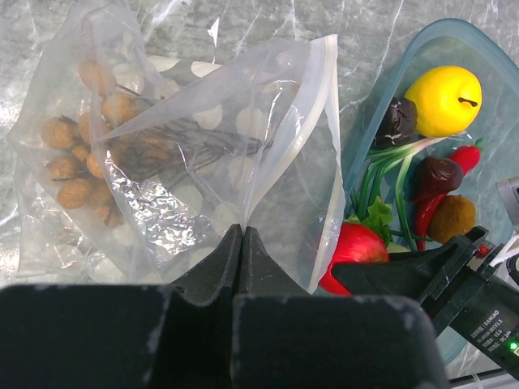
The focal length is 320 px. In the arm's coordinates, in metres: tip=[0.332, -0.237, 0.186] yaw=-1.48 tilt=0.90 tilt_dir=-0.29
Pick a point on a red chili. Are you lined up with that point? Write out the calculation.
Red chili: pixel (467, 156)
Where the gripper would land if lowered straight down: (183, 205)
Gap right in the image ≈ 0.362 m
Gap up in the image ≈ 0.056 m
Image right, in the arm's axes = (cos(yaw), sin(yaw)) = (cos(-1.48), sin(-1.48)) = (0.091, -0.996)
Image up, in the arm's axes = (-sin(yaw), cos(yaw)) = (0.996, 0.091)
Move = gap right × image right + gap up × image up = 0.362 × (0.091, -0.996) + 0.056 × (0.996, 0.091) = (0.089, -0.355) m
Goal = tip + move = (0.332, -0.237) + (0.089, -0.355) = (0.421, -0.592) m
Distance to move = √(0.089² + (-0.355)²) = 0.366 m
Lined up (within 0.02 m)? 0.366 ≥ 0.02, so no
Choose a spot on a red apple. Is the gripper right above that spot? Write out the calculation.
Red apple: pixel (359, 245)
Where the gripper would land if lowered straight down: (183, 205)
Gap right in the image ≈ 0.162 m
Gap up in the image ≈ -0.040 m
Image right, in the arm's axes = (cos(yaw), sin(yaw)) = (cos(-1.48), sin(-1.48)) = (0.091, -0.996)
Image up, in the arm's axes = (-sin(yaw), cos(yaw)) = (0.996, 0.091)
Move = gap right × image right + gap up × image up = 0.162 × (0.091, -0.996) + (-0.040) × (0.996, 0.091) = (-0.025, -0.165) m
Goal = tip + move = (0.332, -0.237) + (-0.025, -0.165) = (0.307, -0.402) m
Distance to move = √((-0.025)² + (-0.165)²) = 0.167 m
Lined up (within 0.02 m)? 0.167 ≥ 0.02, so no
